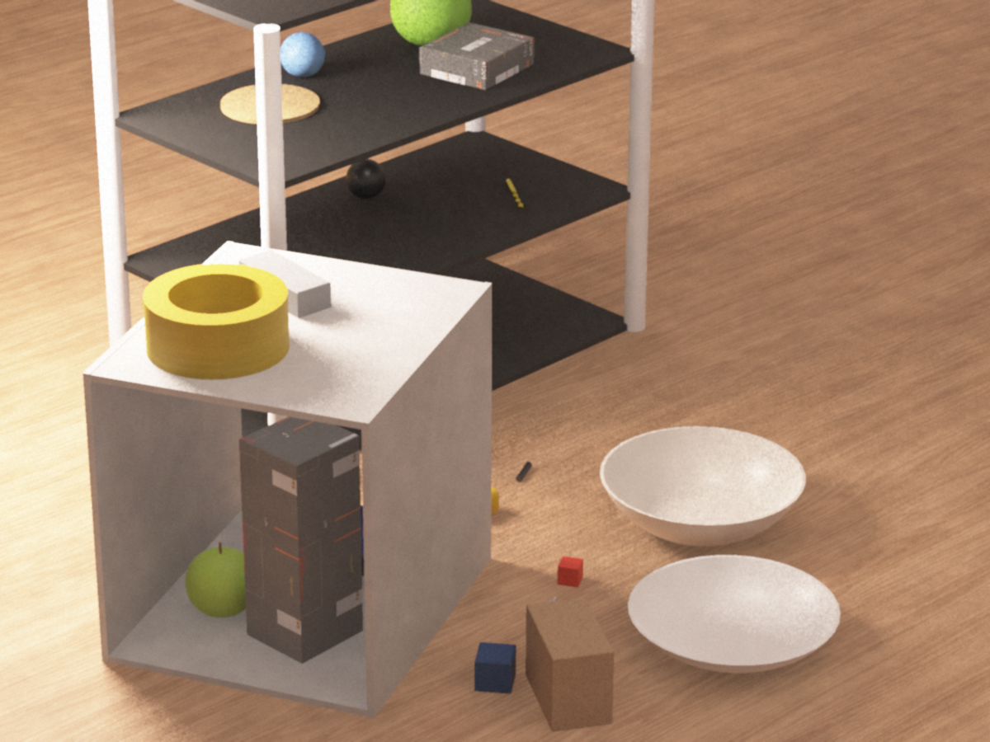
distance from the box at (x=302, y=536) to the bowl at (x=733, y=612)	0.39 meters.
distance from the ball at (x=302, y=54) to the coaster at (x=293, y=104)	0.07 meters.
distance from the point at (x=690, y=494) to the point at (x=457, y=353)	0.37 meters.
